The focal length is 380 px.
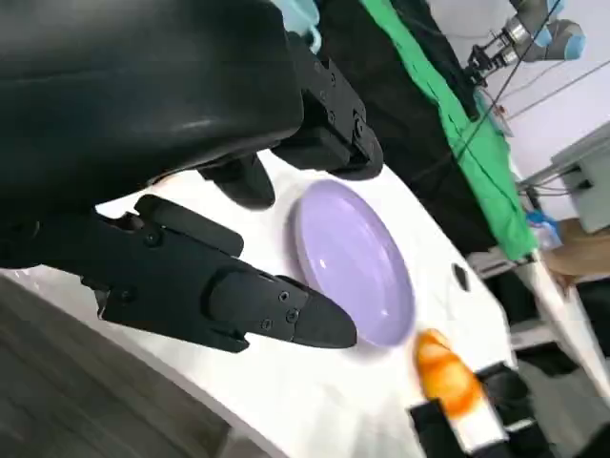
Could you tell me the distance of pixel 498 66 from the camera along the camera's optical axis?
121.7 centimetres

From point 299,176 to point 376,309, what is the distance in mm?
179

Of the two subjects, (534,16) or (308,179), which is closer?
(308,179)

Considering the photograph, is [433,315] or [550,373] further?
[550,373]

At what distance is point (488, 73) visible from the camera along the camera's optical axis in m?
1.244

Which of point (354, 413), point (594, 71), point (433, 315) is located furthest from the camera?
point (594, 71)

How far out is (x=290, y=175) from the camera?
17.11 inches

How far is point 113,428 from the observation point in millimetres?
828

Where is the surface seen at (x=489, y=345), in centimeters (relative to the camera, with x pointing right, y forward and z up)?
(32.2, 67.1, -20.8)

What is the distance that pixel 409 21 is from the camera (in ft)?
3.109

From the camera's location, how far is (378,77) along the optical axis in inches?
32.25

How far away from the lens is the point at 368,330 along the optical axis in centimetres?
39.5

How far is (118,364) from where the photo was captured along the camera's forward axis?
2.972 feet

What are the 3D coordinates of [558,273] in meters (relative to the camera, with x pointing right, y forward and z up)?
(0.783, 1.174, -0.136)

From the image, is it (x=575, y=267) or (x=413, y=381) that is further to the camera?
(x=575, y=267)

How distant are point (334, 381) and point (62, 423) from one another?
0.742m

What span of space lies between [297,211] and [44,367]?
0.764 m

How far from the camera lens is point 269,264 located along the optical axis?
0.337 meters

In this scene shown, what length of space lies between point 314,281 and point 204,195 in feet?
0.400

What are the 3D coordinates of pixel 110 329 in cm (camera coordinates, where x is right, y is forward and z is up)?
(-11.3, 21.1, -5.6)

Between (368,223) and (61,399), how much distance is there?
0.770m

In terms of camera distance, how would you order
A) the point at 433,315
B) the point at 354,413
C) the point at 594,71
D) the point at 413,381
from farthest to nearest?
the point at 594,71, the point at 433,315, the point at 413,381, the point at 354,413

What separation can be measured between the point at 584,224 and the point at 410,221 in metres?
0.860
